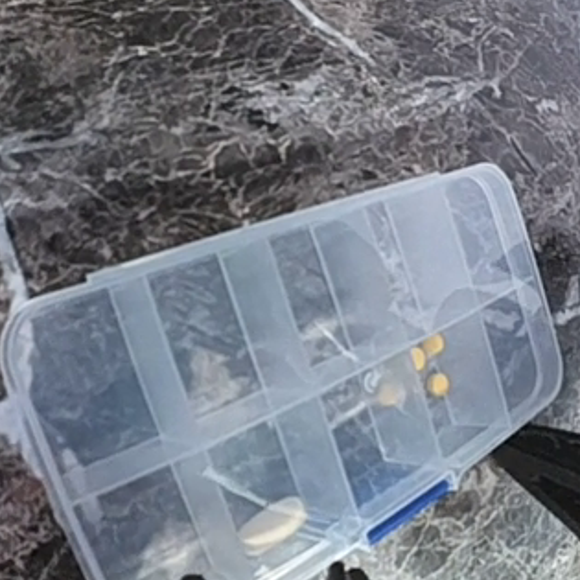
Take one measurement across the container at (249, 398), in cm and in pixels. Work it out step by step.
Real size ≈ 7.0 cm
Opposite edges: (240, 230), (347, 551)
Size in the image = sqrt((347 - 240)^2 + (551 - 230)^2) = 338 px
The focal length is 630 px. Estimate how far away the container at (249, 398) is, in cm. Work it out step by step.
Depth = focal length * real size / size in the image = 630 * 7.0 / 338 = 13.0 cm
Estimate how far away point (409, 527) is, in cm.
14.7
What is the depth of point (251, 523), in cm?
12.3
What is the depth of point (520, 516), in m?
0.168
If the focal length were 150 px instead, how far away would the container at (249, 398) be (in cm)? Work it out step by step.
Depth = focal length * real size / size in the image = 150 * 7.0 / 338 = 3.1 cm
